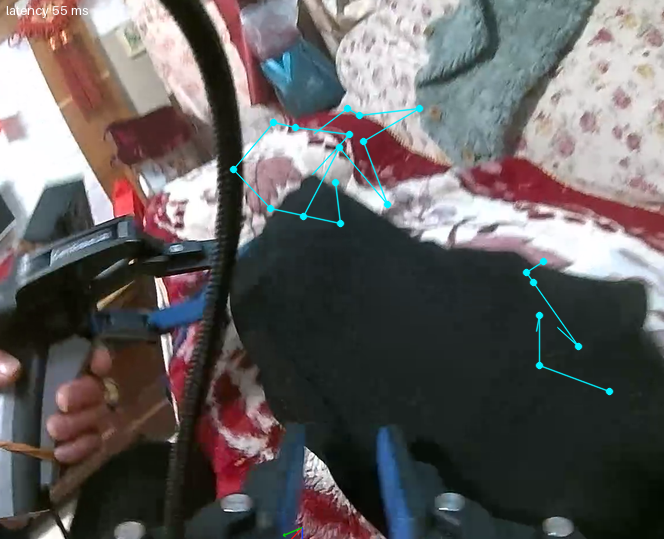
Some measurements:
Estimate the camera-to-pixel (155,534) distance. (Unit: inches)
2.1
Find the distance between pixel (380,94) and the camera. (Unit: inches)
29.3
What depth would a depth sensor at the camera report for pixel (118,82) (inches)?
60.3
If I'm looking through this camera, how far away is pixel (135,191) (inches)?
58.0
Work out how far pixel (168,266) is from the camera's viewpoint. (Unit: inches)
7.7
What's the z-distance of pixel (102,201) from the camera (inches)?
66.1
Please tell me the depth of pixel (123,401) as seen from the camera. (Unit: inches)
30.8
